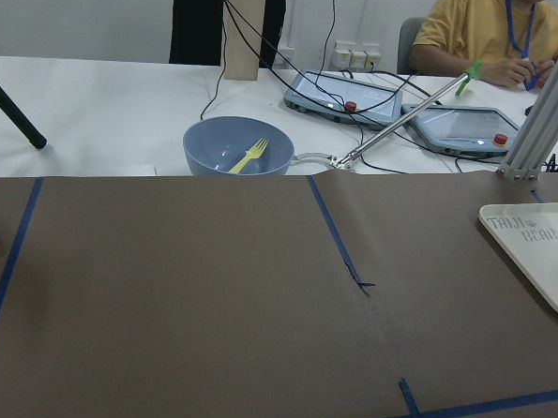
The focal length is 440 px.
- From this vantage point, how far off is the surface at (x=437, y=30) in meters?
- Around 1.54 m.
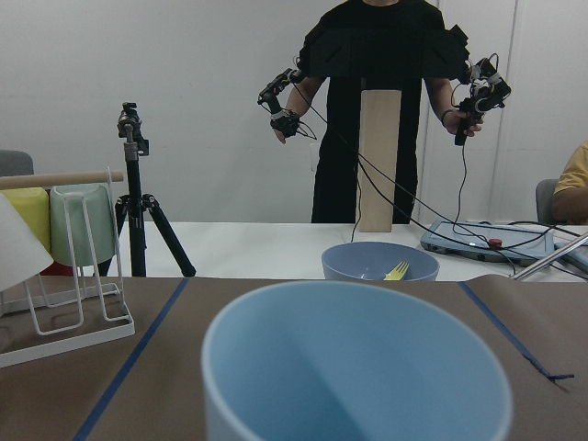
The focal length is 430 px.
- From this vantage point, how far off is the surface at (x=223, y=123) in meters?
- Around 2.38 m.
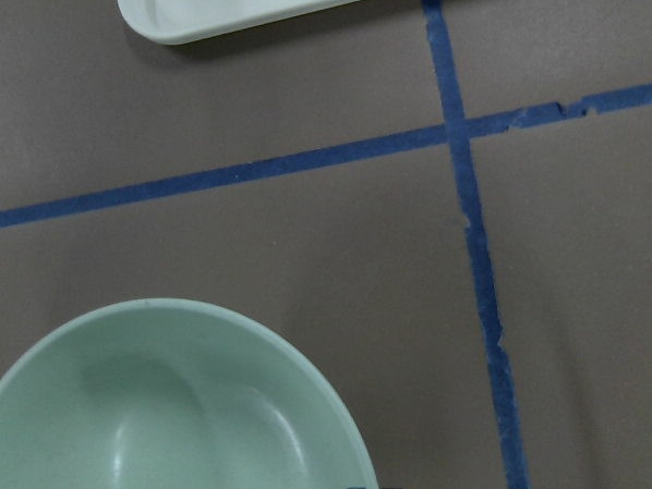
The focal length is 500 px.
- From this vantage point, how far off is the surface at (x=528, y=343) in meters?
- Around 0.23 m.
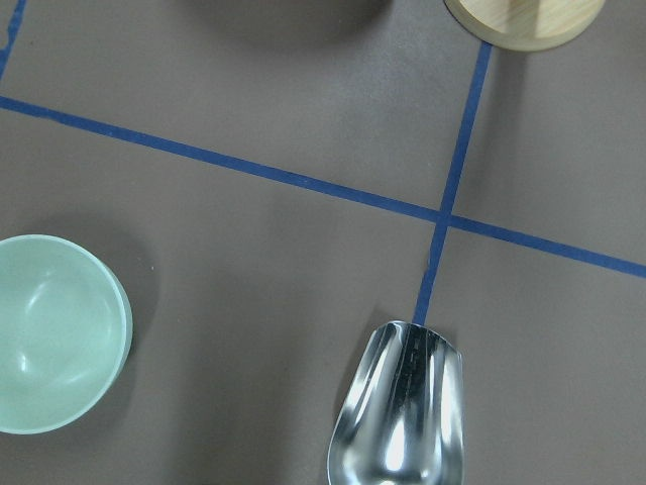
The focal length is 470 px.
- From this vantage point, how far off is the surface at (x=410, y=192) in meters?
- Around 0.39 m.
